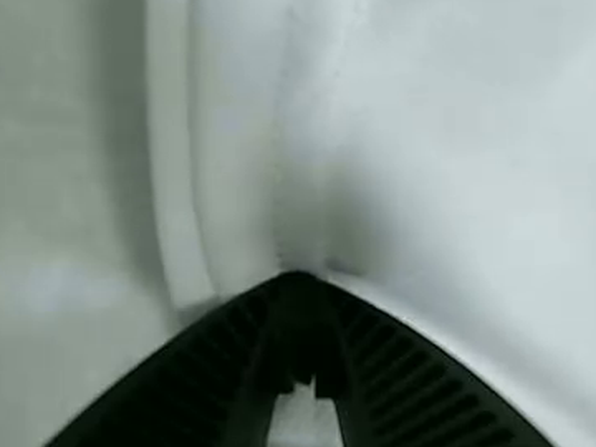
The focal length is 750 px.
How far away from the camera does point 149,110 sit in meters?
0.13

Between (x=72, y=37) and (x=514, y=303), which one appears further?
(x=514, y=303)

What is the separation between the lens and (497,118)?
5.54 inches

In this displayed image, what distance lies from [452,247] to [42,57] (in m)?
0.08

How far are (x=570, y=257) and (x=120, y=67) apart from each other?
0.10 meters

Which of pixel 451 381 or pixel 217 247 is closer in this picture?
pixel 451 381

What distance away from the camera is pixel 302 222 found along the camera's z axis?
0.15m

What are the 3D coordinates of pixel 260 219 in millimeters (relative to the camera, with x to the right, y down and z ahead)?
(-7, -1, 145)

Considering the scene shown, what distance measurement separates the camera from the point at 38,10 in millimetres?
123

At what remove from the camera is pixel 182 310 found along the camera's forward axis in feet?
0.47

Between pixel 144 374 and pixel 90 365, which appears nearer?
pixel 144 374

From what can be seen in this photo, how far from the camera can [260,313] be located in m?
0.13

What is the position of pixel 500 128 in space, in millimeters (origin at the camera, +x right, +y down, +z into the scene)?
(39, -18, 141)

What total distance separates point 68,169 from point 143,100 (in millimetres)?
18

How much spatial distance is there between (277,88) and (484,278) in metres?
0.06

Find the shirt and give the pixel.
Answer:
(565, 118)

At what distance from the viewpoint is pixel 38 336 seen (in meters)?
0.14

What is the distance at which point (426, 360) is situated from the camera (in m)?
0.12
